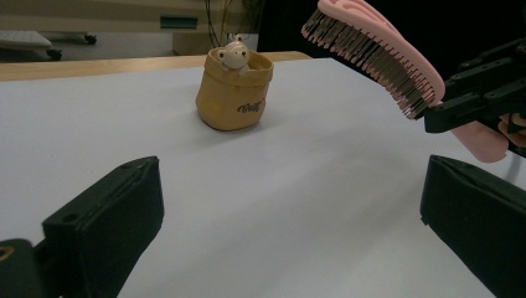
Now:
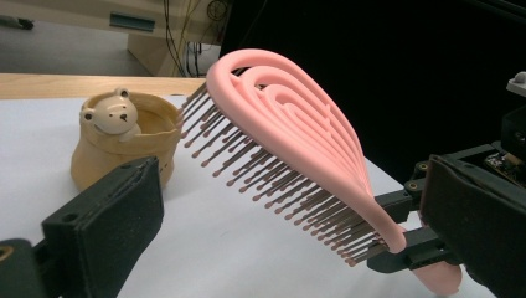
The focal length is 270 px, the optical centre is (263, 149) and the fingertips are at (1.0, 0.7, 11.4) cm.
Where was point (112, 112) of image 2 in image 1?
[236, 50]
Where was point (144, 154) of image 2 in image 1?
[251, 87]
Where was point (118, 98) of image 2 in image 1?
[237, 42]
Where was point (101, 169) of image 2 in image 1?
[221, 101]
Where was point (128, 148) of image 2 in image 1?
[242, 81]
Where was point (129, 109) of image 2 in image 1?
[245, 49]
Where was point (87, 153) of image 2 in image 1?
[213, 89]
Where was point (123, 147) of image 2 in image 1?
[239, 79]
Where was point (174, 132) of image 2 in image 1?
[270, 69]
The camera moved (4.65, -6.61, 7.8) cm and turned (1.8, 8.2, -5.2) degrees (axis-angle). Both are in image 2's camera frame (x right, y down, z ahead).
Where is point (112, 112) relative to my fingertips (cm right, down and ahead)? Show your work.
Same point in image 1: (236, 50)
Lens distortion: small
Without the rotation = (236, 50) rotated by (-1.8, -8.2, 5.2) degrees = (206, 54)
Shift in x = 206 - 112 = 94 px
Pixels from centre = 206 - 263 = -57 px
Depth = (focal length * move right - pixels from centre * move ahead) / shift = (270 * 4.65 - (-57) * 7.8) / 94 = (1255.5 - (-444.6)) / 94 = 1700.1 / 94 = 18.1 cm
Right of the camera = (x - centre x) * depth / focal length = (112 - 263) * 18.1 / 270 = -10.1 cm
Down from the camera = (y - centre y) * depth / focal length = (112 - 149) * 18.1 / 270 = -2.5 cm
Offset = (right, down, depth) - fingertips = (-10.1, -2.5, 18.1) - (1.0, 0.7, 11.4) = (-11.1, -3.2, 6.7) cm
Between the fingers? no
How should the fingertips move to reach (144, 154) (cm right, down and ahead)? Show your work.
Same point in image 1: (251, 87)
Lens distortion: small
Without the rotation = (251, 87) rotated by (-1.8, -8.2, 5.2) degrees = (217, 92)
Shift in x = 217 - 144 = 73 px
Pixels from centre = 217 - 263 = -46 px
Depth = (focal length * move right - pixels from centre * move ahead) / shift = (270 * 4.65 - (-46) * 7.8) / 73 = (1255.5 - (-358.8)) / 73 = 1614.3 / 73 = 22.1 cm
Right of the camera = (x - centre x) * depth / focal length = (144 - 263) * 22.1 / 270 = -9.7 cm
Down from the camera = (y - centre y) * depth / focal length = (154 - 149) * 22.1 / 270 = 0.4 cm
Offset = (right, down, depth) - fingertips = (-9.7, 0.4, 22.1) - (1.0, 0.7, 11.4) = (-10.7, -0.3, 10.7) cm
Between the fingers? no
